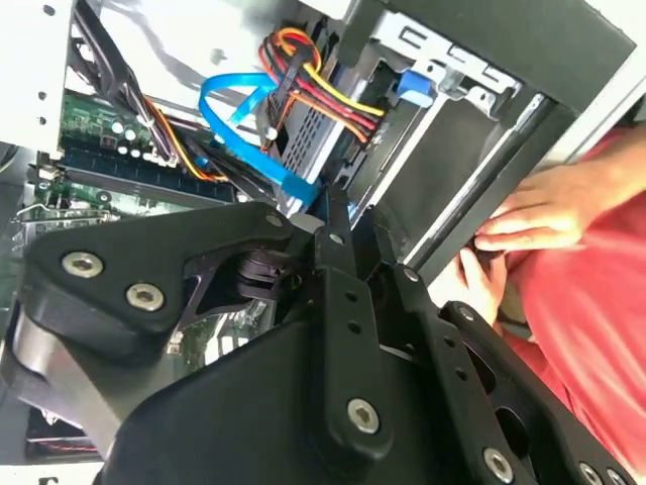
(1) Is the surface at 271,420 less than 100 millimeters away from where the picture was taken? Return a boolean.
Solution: true
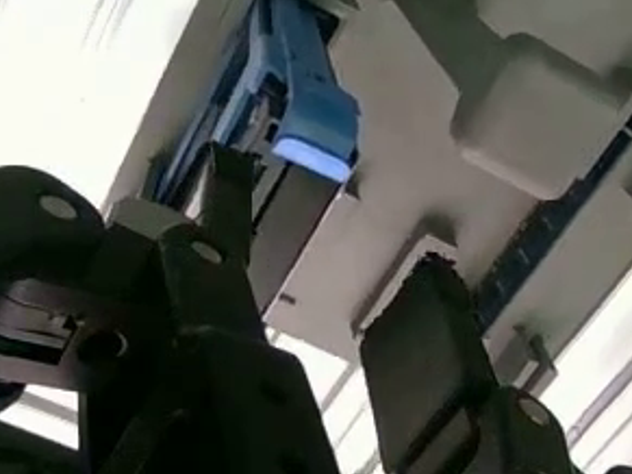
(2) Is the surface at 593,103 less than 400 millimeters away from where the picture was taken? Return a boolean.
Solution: true
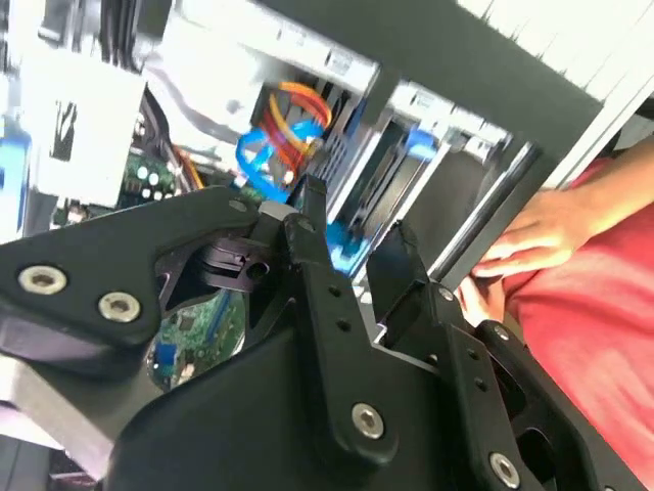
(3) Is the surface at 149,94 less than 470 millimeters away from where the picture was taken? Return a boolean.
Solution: true
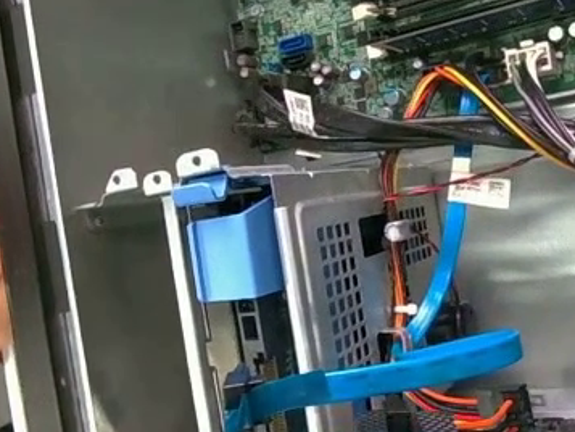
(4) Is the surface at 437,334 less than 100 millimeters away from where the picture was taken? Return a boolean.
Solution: false
